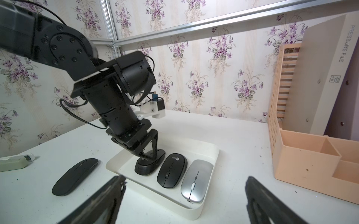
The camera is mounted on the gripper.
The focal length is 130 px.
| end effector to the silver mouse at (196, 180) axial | 130 mm |
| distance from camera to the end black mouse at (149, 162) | 344 mm |
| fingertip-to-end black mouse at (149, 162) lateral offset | left by 86 mm |
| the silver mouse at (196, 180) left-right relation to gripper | right |
